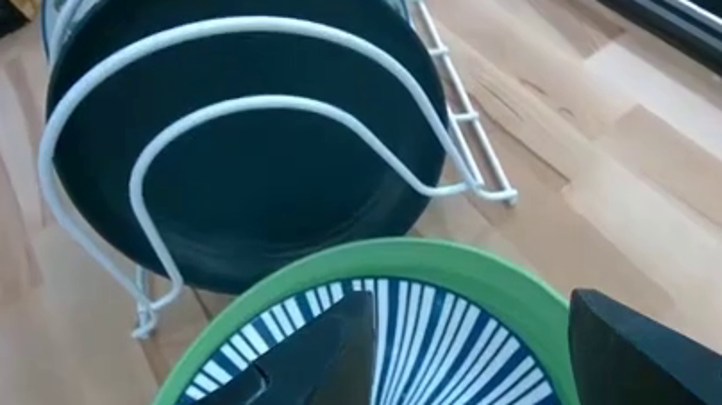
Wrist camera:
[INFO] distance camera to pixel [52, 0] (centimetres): 30.8
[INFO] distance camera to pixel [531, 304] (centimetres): 27.8
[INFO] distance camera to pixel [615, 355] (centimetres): 8.1
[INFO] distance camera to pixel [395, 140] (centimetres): 32.2
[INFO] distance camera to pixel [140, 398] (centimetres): 36.1
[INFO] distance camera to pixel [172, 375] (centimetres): 32.6
